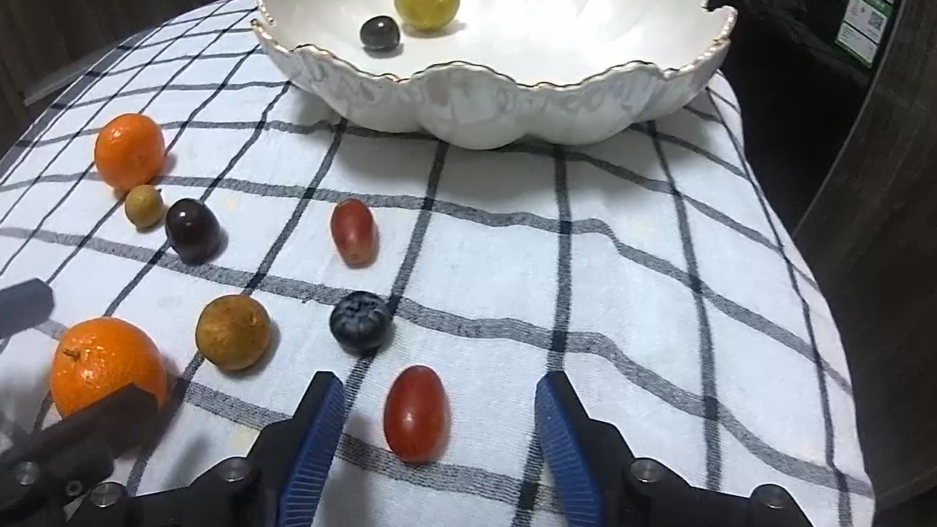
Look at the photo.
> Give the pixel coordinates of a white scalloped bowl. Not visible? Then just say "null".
(508, 103)
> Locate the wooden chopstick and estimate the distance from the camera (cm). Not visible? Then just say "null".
null
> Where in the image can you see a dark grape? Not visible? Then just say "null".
(379, 33)
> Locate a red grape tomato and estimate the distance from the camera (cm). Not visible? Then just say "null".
(416, 414), 12.5 cm
